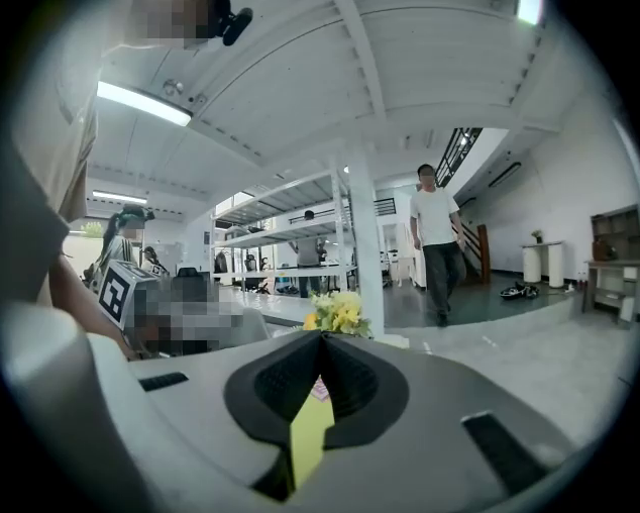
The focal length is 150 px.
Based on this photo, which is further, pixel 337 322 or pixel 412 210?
pixel 412 210

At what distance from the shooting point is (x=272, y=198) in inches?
64.34

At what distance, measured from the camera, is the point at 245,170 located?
8.152ft

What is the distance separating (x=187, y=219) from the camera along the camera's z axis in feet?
13.016

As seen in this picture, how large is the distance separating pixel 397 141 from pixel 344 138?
538.9cm

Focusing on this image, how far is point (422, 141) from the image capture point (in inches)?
186.75

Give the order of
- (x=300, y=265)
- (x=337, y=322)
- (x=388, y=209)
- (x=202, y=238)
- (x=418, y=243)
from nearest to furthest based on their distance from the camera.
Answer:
1. (x=337, y=322)
2. (x=418, y=243)
3. (x=300, y=265)
4. (x=202, y=238)
5. (x=388, y=209)

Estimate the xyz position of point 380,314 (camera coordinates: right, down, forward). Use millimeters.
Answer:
(620, 601, 1459)

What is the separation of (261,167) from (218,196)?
1.521m

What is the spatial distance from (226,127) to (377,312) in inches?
114.26

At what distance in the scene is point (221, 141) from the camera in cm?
154.1

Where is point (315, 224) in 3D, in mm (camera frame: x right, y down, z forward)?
(-39, -272, 1278)

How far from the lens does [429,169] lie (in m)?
1.386

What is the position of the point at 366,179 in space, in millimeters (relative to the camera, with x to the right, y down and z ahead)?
(515, -847, 1523)

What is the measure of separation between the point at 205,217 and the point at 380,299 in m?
6.169

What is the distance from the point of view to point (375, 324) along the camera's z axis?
146.8 cm

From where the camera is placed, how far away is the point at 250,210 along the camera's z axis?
1.910 meters

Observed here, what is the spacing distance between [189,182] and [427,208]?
4205mm

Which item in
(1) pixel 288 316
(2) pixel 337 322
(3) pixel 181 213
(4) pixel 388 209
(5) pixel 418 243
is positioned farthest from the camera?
(4) pixel 388 209

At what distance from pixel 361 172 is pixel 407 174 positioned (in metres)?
7.002

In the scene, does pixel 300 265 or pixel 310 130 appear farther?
pixel 300 265

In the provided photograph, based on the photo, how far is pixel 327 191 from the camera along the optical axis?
1.612m

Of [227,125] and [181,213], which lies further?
[181,213]
